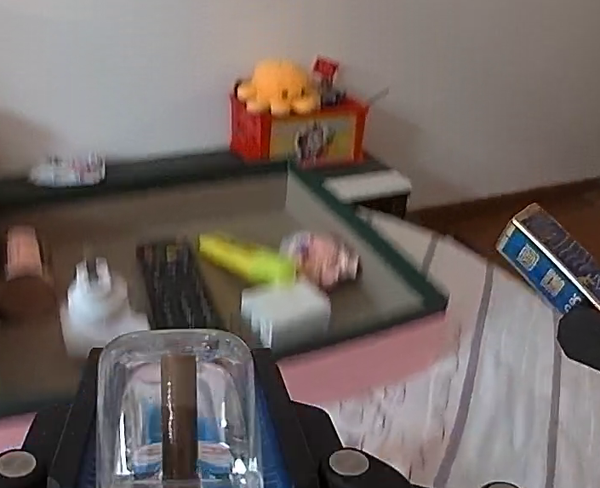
the spot at (306, 130) or the spot at (94, 301) nearer camera: spot at (94, 301)
depth at the spot at (427, 170) (metres): 1.91
the spot at (195, 6) depth (from camera) (metres): 1.24
the spot at (101, 109) vs the spot at (72, 330) depth delta (metres): 0.96
measured depth of the spot at (347, 127) (metres): 1.38
